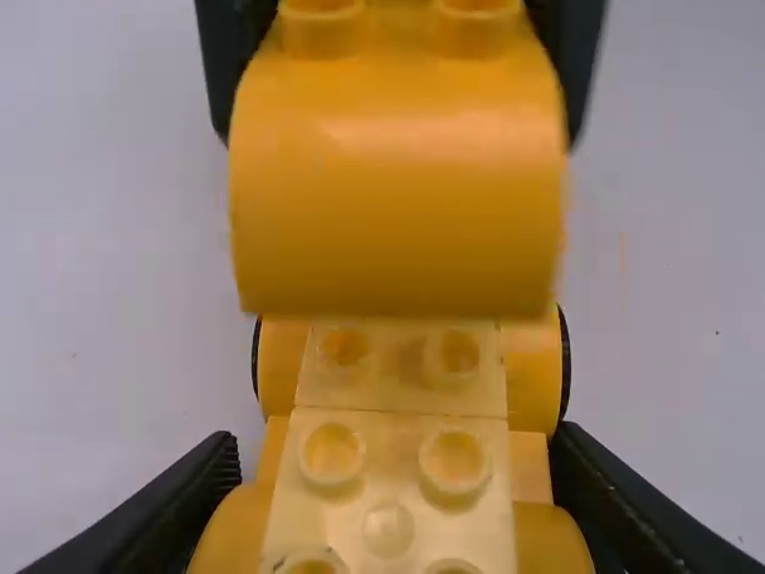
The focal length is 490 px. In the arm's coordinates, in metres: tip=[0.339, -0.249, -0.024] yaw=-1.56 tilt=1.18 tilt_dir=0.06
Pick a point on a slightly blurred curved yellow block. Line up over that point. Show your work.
Slightly blurred curved yellow block: at (398, 210)
Spot straight below the gripper: (392, 455)
Error right in the image ≈ 0.008 m
Error up in the image ≈ -0.001 m
Image right, in the arm's axes = (cos(yaw), sin(yaw)) = (cos(-1.56), sin(-1.56)) = (0.011, -1.000)
Image up, in the arm's axes = (-sin(yaw), cos(yaw)) = (1.000, 0.011)
Move = error right × image right + error up × image up = 0.008 × (0.011, -1.000) + (-0.001) × (1.000, 0.011) = (-0.001, -0.008) m
Goal = tip + move = (0.339, -0.249) + (-0.001, -0.008) = (0.338, -0.257) m
Distance to move = √((-0.001)² + (-0.008)²) = 0.008 m
Lined up before moving (within 0.02 m)? 0.008 < 0.02, so yes
